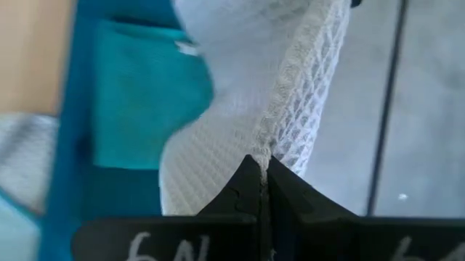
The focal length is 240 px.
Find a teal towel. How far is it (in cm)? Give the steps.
Position in the image: (154, 90)
Opposite edges: (150, 168), (155, 28)
Span in the image = √((155 - 150)² + (168 - 28)²) = 140 px
Physical span ≈ 14.8 cm
Distance from the camera = focal length · physical span / span in the image = 240 · 14.8 / 140 = 25.4 cm
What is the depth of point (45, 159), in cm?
23.1
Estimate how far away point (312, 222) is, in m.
0.05
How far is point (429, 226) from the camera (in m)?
0.03
